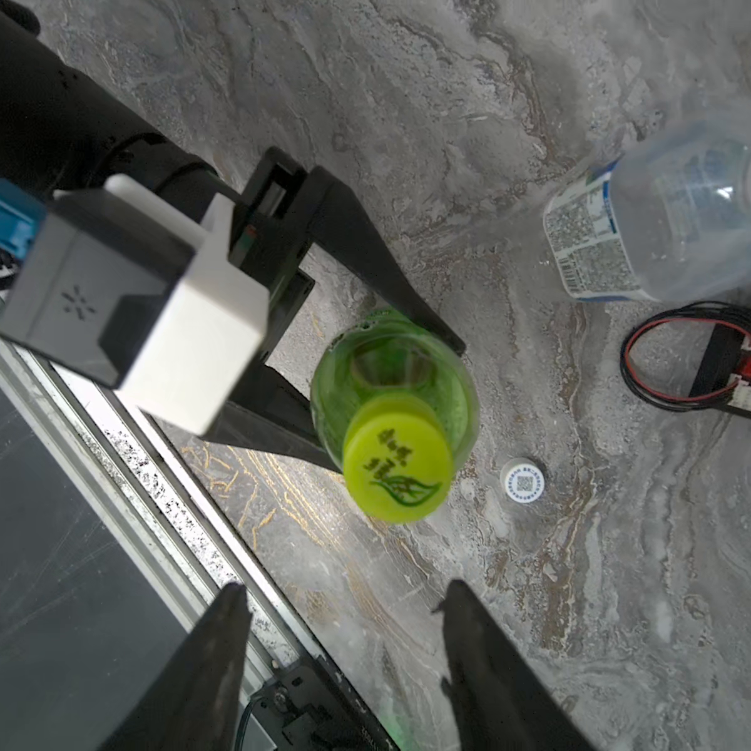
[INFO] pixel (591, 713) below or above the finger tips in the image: Below.
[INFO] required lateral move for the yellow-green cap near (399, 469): Right.
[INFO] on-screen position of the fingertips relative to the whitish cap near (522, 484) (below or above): Below.
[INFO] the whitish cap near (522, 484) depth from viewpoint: 12.6 inches.
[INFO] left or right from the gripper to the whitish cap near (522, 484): Right.
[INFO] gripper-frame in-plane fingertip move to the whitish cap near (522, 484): Right 5.2 inches, then down 5.1 inches.
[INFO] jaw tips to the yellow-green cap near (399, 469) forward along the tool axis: 1.1 inches.
